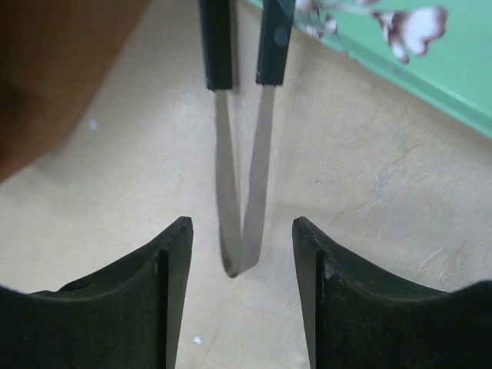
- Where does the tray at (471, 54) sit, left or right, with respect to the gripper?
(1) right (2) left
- (1) right
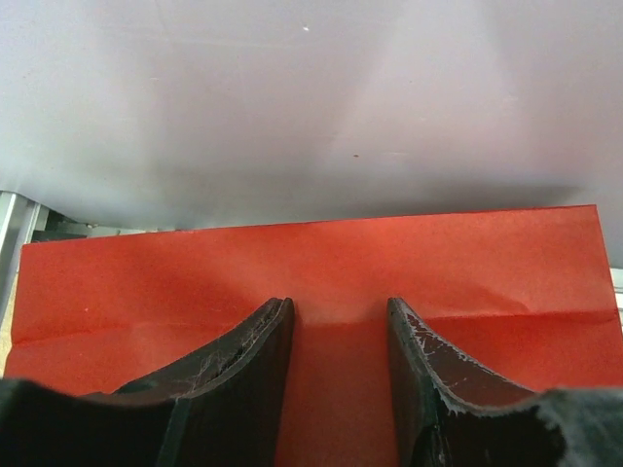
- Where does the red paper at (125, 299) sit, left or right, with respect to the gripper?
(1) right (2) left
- (2) left
